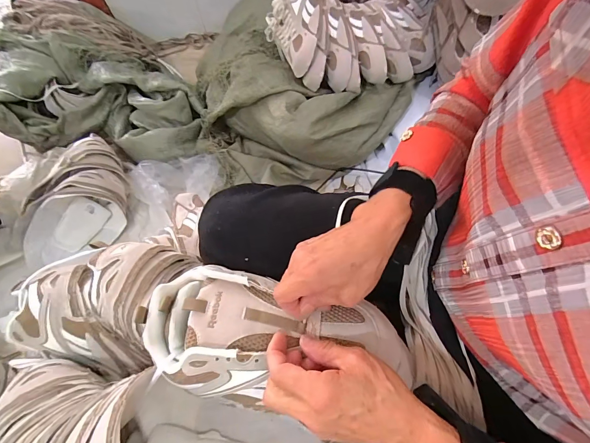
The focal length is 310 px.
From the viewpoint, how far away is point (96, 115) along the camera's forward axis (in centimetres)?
91.4

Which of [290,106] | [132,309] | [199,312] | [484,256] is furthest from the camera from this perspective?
[290,106]

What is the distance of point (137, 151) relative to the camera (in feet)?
2.850

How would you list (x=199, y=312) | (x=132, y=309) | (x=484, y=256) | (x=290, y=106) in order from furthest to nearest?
(x=290, y=106)
(x=132, y=309)
(x=199, y=312)
(x=484, y=256)

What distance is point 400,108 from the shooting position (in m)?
0.808

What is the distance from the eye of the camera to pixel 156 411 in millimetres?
339

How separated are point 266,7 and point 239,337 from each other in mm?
986

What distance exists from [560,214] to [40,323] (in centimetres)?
54.0

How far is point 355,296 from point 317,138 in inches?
21.18

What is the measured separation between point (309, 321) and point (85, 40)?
1126 mm

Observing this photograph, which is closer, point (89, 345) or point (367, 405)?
point (367, 405)

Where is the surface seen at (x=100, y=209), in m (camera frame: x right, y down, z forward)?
(-0.533, -0.034, 0.853)

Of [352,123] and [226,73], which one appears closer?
[352,123]

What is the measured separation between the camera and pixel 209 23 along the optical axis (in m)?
1.283

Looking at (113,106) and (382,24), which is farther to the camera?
(113,106)

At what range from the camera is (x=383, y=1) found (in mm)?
807

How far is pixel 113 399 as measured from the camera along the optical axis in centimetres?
29.1

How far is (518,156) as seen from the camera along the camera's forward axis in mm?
182

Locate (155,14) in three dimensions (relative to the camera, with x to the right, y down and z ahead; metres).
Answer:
(-0.511, -0.759, 1.145)

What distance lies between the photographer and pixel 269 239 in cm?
33.2

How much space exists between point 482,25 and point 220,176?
2.310 ft

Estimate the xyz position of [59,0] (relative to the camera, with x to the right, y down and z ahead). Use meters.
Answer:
(-0.794, -0.745, 1.050)

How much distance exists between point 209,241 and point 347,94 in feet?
1.908
